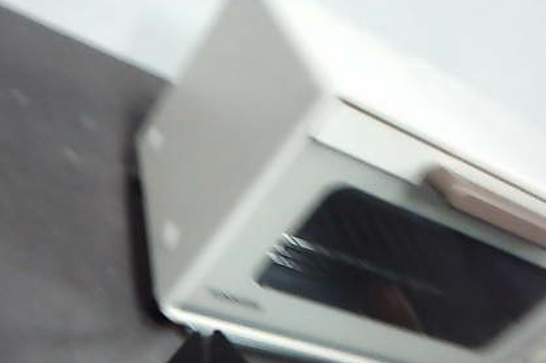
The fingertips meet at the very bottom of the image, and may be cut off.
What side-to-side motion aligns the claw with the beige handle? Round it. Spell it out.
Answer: Right by thirteen centimetres.
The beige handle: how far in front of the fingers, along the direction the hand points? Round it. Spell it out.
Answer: Eighteen centimetres.
